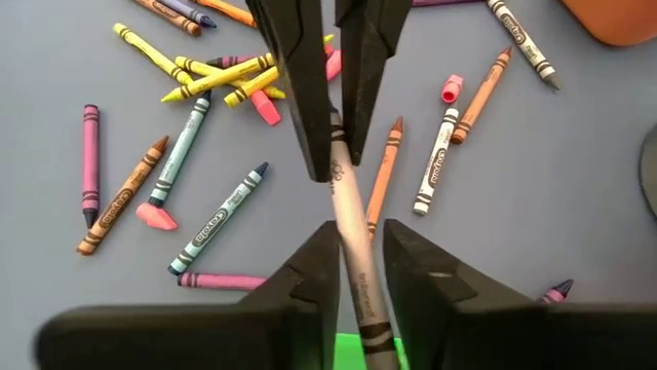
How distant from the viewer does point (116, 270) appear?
208 mm

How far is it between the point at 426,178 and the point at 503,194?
0.170 ft

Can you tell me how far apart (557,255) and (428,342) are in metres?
0.178

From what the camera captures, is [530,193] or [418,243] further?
[530,193]

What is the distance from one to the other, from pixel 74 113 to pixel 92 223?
0.091 meters

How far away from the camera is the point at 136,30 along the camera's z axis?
26.9 cm

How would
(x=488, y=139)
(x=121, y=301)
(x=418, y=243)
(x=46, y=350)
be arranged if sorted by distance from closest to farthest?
1. (x=46, y=350)
2. (x=418, y=243)
3. (x=121, y=301)
4. (x=488, y=139)

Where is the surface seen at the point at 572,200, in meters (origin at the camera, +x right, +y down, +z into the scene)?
(0.157, 0.011, 0.212)

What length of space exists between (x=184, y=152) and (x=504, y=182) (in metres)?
0.215

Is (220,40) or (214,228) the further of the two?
(220,40)

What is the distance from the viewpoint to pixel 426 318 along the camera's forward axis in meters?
0.070

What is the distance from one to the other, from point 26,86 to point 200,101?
14.5cm

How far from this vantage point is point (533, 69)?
243 mm

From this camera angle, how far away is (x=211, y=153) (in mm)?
231

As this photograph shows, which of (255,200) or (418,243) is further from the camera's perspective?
(255,200)

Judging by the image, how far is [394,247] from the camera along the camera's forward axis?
0.294 ft

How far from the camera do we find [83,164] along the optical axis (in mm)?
232

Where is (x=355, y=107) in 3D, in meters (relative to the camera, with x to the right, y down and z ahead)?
(0.008, -0.023, 0.098)

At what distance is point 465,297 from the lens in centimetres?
6.0

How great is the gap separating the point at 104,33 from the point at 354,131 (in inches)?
10.88

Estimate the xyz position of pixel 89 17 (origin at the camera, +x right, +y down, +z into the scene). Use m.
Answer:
(-0.197, -0.139, 0.276)

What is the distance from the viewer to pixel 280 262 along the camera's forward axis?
0.207 metres

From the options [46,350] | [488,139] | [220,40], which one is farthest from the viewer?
[220,40]
